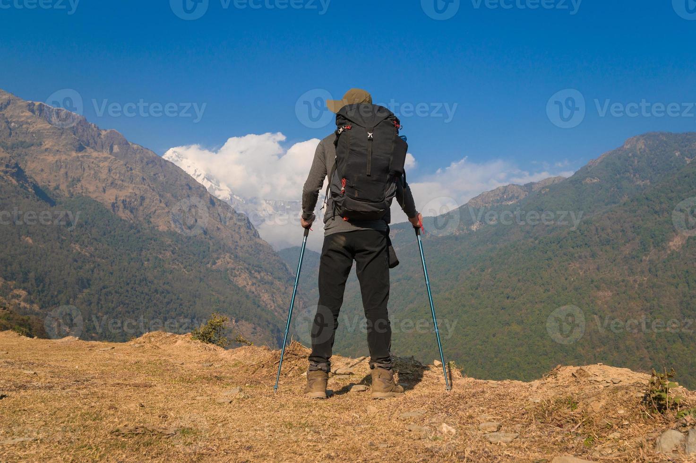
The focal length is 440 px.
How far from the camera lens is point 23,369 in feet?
21.6

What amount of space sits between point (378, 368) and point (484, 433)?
1.86 meters

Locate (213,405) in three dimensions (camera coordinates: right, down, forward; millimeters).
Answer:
(-1465, 1901, 4820)

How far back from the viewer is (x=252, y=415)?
445cm

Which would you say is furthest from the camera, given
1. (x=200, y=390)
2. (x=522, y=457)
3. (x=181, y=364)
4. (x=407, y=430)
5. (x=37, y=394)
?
(x=181, y=364)

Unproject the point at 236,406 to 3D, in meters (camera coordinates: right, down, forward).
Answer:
(-1.22, 1.90, 4.80)

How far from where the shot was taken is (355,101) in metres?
5.63

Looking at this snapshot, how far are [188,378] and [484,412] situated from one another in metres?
4.47

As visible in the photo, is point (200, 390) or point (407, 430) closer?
point (407, 430)

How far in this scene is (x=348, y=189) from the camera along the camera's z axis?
5.09 metres

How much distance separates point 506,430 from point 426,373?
11.1ft

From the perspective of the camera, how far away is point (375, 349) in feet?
17.8

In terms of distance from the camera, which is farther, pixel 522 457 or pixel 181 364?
pixel 181 364

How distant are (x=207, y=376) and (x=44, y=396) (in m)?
2.64

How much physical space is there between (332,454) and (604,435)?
1979 millimetres

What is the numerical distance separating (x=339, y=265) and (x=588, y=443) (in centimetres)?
310

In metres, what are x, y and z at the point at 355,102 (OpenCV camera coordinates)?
(0.10, -1.64, 5.62)

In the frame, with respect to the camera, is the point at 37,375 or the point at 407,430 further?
the point at 37,375

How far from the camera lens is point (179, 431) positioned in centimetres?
379

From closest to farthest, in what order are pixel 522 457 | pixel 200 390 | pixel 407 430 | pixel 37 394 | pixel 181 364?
pixel 522 457 < pixel 407 430 < pixel 37 394 < pixel 200 390 < pixel 181 364

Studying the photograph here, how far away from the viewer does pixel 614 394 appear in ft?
11.9

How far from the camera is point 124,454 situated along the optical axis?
3.19 meters

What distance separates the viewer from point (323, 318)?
543cm
